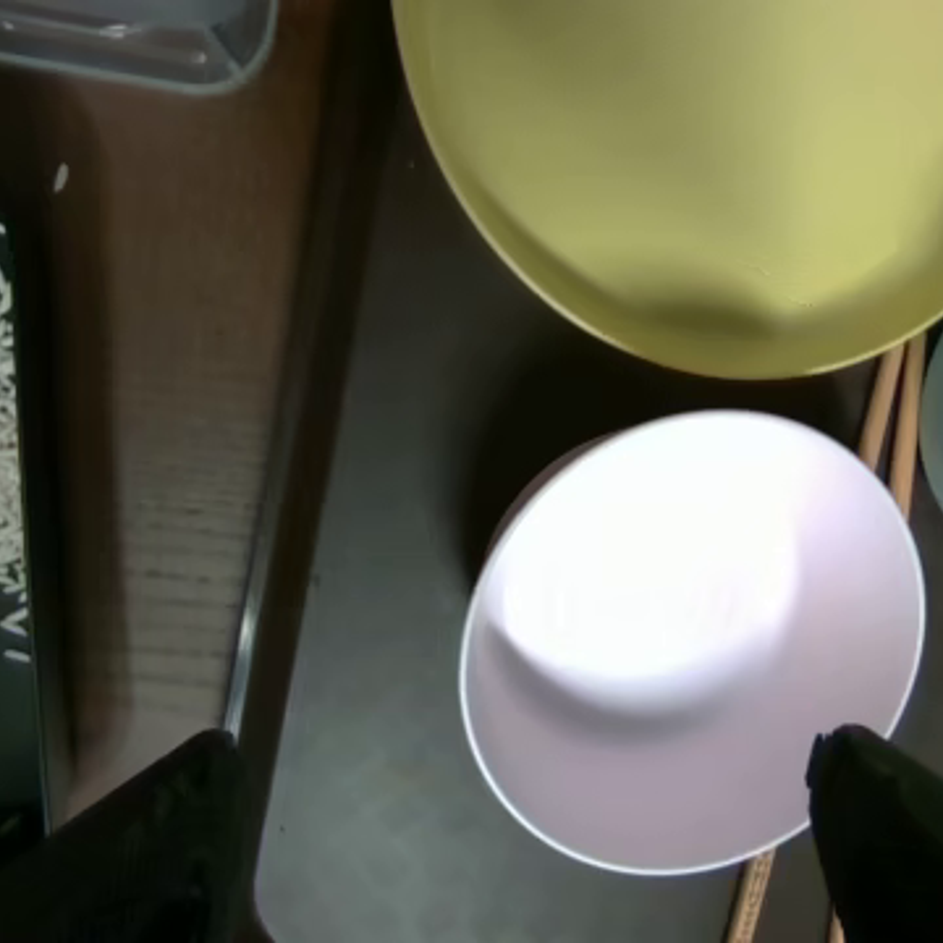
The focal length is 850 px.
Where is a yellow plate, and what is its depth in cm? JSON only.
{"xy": [755, 171], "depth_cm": 23.0}
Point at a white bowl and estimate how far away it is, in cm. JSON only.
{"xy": [695, 619], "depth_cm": 25.5}
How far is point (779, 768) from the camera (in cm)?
24.0
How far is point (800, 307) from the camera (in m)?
0.238
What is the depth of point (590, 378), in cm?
23.6
